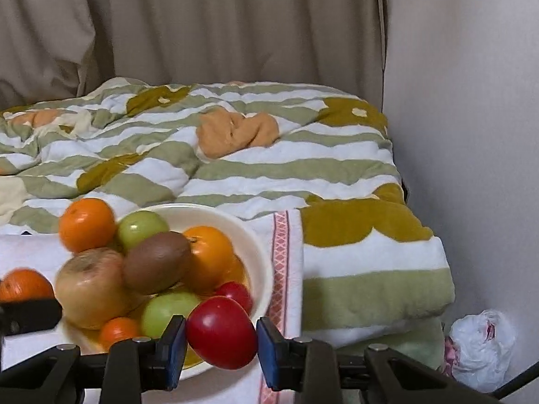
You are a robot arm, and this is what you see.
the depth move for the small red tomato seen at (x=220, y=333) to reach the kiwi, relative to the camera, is farther
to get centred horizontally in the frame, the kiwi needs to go right.
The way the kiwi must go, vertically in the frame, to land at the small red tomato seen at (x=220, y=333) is down.
